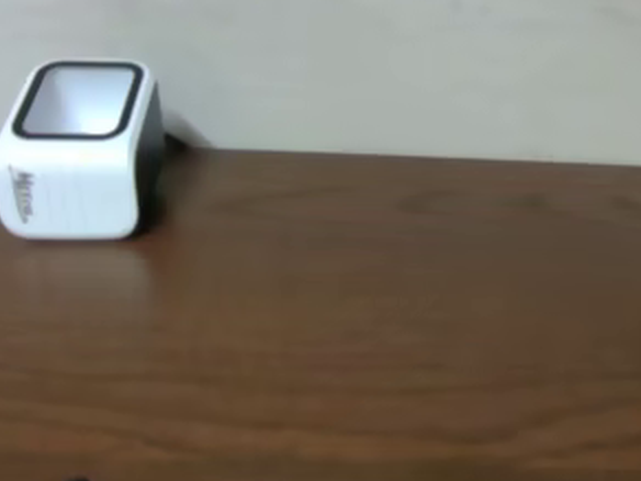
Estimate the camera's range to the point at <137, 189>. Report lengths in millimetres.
About 472 millimetres from the camera.
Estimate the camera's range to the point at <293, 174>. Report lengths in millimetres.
About 573 millimetres from the camera.
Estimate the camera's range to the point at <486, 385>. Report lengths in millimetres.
About 352 millimetres from the camera.
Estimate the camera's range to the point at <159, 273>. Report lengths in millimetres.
About 453 millimetres from the camera.
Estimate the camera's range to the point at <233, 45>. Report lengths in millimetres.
About 564 millimetres from the camera.
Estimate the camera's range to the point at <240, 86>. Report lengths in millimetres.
About 579 millimetres from the camera.
